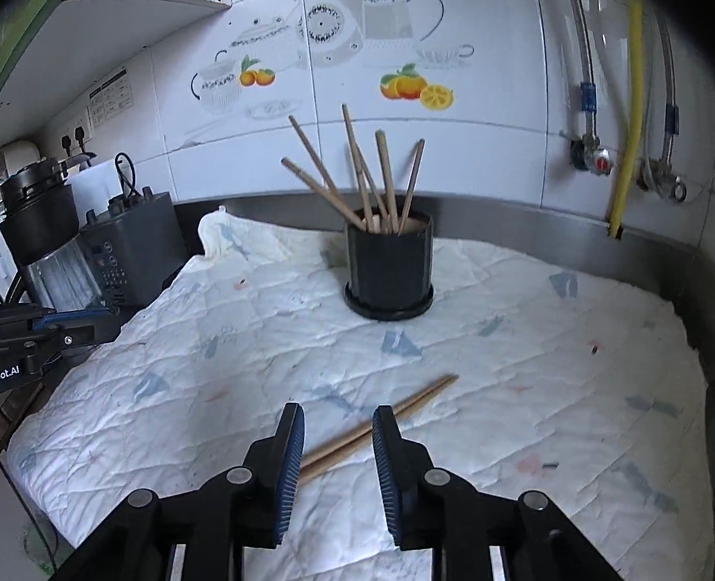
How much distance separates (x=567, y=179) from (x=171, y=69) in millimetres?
690

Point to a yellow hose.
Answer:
(636, 116)

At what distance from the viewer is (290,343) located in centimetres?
36.3

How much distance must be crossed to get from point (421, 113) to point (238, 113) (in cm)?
29.5

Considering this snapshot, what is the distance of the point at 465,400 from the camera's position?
0.916ft

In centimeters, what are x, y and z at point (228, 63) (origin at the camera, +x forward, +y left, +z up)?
(42.5, 20.4, 38.9)

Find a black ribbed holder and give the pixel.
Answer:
(388, 272)

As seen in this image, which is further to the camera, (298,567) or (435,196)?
(435,196)

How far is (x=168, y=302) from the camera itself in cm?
46.2

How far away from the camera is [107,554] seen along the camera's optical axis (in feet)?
0.120

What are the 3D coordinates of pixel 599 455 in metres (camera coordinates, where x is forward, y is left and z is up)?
(0.202, -0.216, -0.134)

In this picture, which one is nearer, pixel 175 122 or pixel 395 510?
pixel 395 510

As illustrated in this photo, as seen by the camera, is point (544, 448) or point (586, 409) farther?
point (586, 409)

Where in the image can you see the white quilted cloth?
(521, 438)

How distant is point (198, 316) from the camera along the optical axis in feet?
1.384

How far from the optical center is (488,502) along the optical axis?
66 millimetres

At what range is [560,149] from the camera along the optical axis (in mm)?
369

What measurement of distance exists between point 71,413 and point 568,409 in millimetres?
546

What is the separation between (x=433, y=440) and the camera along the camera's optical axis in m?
0.245

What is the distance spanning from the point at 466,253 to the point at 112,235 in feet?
1.744

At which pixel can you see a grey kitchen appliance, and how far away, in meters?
(130,255), 0.425 meters
